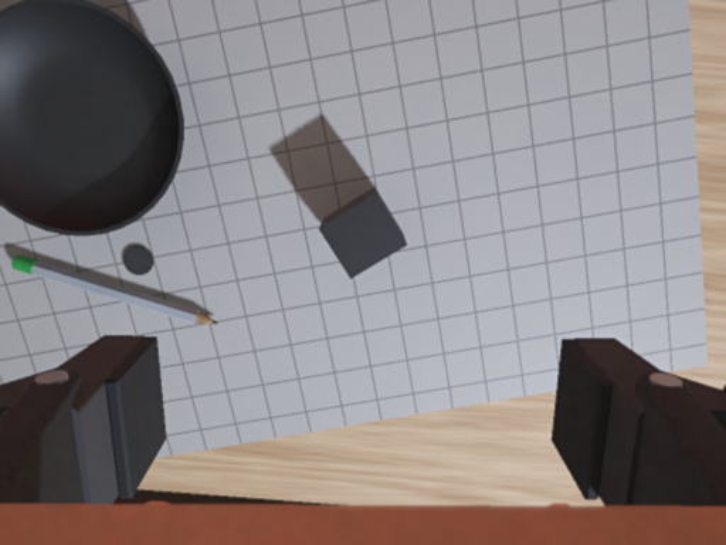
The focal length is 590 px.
Prompt: Does the block at <362, 233> sit beyond the 200 millimeters mark from the camera?
Response: Yes.

Prompt: Estimate how far from the lens the pencil at <109, 290> is. (Unit: millimetres)
Response: 391

Prompt: Estimate depth: the bowl at <82, 118>. (Unit: millimetres)
Response: 371

